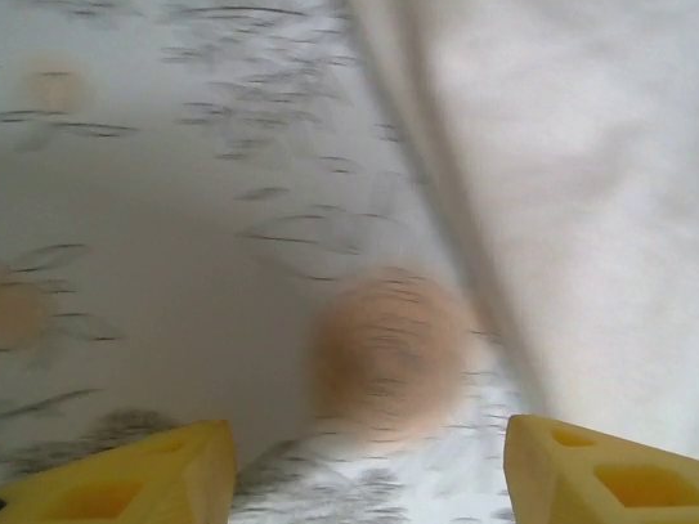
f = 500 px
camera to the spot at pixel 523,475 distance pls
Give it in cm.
8.5 centimetres
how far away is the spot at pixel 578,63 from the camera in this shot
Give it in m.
0.141 metres
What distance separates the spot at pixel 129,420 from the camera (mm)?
98 millimetres
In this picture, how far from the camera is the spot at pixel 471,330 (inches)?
5.0 inches
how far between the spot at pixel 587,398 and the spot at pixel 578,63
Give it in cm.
9.6 centimetres
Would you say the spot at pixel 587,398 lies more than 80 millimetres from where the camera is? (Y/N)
Y
